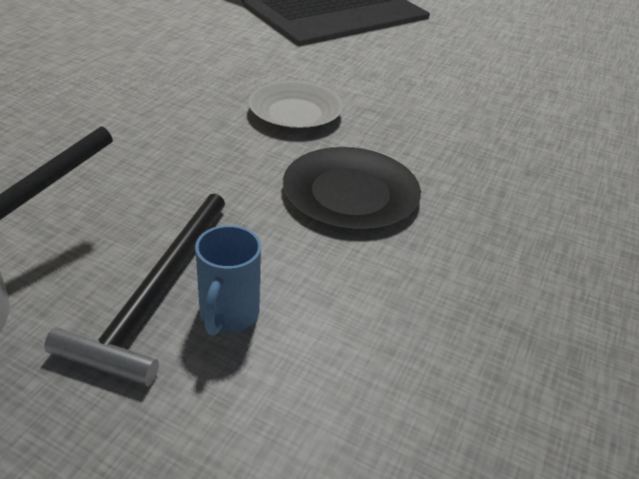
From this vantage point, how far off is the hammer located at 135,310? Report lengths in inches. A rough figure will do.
roughly 26 in
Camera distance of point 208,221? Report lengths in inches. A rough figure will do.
roughly 31 in
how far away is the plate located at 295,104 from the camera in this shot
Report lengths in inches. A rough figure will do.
roughly 41 in
